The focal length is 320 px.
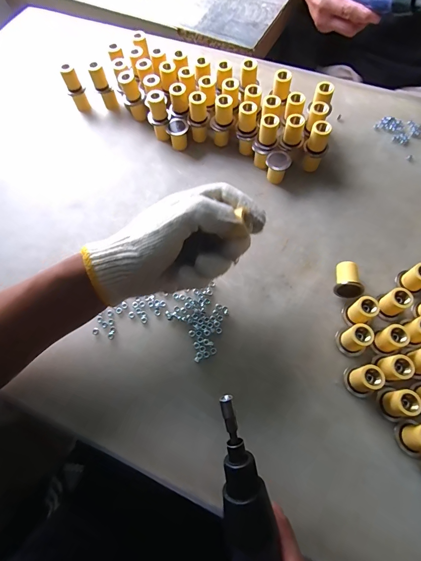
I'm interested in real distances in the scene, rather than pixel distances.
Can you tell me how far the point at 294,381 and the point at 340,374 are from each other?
48 mm

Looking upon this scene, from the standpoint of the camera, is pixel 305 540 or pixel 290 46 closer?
pixel 305 540

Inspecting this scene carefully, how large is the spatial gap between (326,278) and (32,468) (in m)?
0.747

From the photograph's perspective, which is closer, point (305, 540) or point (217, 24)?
point (305, 540)

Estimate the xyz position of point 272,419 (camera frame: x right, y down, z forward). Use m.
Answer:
(0.062, 0.137, 0.314)

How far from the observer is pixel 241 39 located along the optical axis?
0.554 metres

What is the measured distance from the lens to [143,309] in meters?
0.350

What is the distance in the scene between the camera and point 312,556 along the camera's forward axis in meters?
0.271

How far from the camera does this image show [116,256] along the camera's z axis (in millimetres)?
256

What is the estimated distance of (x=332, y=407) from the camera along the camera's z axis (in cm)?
30.9

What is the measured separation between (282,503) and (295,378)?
11.0 cm

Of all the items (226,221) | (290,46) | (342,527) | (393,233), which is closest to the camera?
(226,221)

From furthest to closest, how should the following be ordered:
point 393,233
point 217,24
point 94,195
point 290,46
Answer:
point 290,46 → point 217,24 → point 94,195 → point 393,233

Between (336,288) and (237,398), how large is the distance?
15.9 centimetres

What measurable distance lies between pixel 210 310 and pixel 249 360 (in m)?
0.068

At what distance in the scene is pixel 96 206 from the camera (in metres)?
0.424

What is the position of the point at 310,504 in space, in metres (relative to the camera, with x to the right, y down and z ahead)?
(0.089, 0.200, 0.284)

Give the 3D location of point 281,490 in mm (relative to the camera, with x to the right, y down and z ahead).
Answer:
(65, 192, 290)

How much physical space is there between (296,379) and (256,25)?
60.5cm

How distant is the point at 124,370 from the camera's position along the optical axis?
33.2 centimetres

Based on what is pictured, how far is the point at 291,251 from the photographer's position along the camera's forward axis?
38.3 centimetres

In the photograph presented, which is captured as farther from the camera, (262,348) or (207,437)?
(262,348)

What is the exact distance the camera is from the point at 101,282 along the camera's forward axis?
0.872ft
